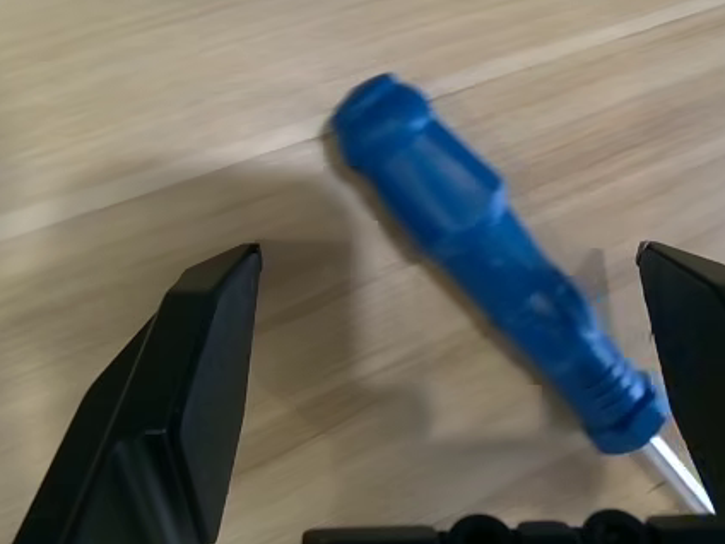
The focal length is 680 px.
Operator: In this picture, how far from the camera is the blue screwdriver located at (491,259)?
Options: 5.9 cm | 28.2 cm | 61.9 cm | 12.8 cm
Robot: 12.8 cm
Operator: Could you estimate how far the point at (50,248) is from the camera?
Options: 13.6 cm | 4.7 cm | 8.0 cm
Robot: 13.6 cm
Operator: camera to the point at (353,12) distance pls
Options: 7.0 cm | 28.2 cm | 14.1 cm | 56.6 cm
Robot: 14.1 cm
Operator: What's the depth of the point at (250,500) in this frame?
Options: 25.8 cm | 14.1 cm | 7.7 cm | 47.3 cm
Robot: 14.1 cm
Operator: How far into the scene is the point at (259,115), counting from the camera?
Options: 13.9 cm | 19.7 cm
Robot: 13.9 cm
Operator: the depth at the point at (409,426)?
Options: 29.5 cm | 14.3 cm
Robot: 14.3 cm
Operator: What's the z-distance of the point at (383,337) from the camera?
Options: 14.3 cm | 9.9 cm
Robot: 14.3 cm
